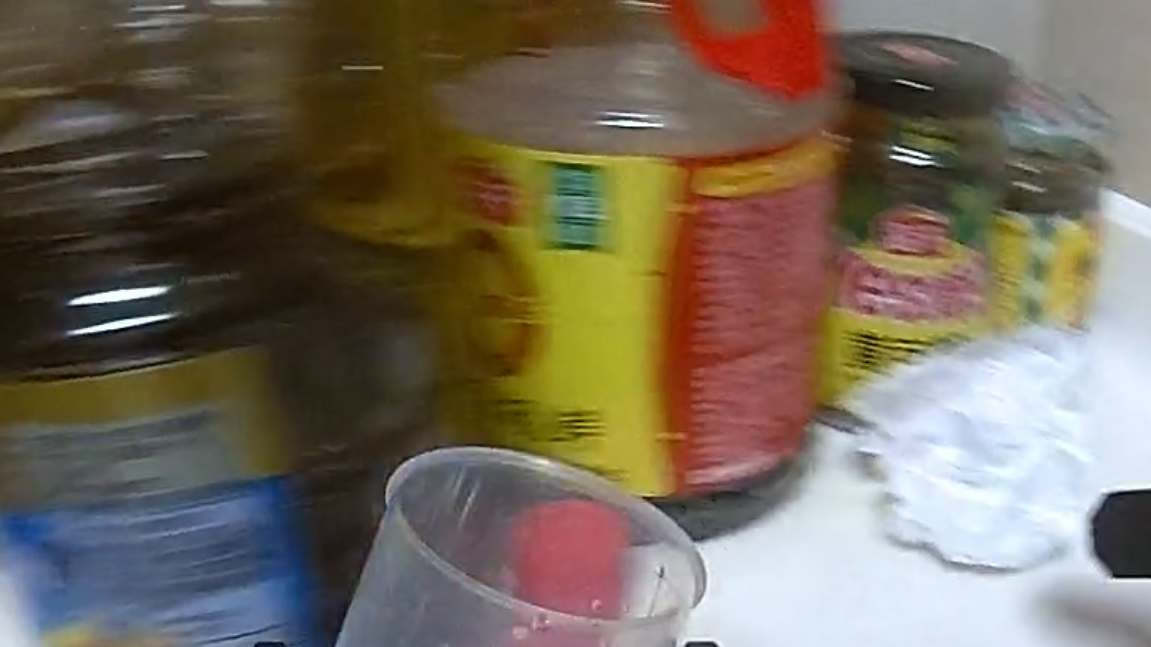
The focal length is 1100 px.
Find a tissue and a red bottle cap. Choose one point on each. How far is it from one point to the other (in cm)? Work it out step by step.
Tissue: at (985, 469), depth ≈ 27.9 cm
Red bottle cap: at (566, 565), depth ≈ 15.6 cm
Offset in the image plane ≈ 12.5 cm
Depth offset = 27.9 − 15.6 = 12.3 cm
Straight-line distance = √(offset in the image plane² + depth offset²) = √(12.5² + 12.3²) = 17.5 cm
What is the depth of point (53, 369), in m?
0.17
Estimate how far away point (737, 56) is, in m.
0.25
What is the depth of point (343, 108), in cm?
19.0
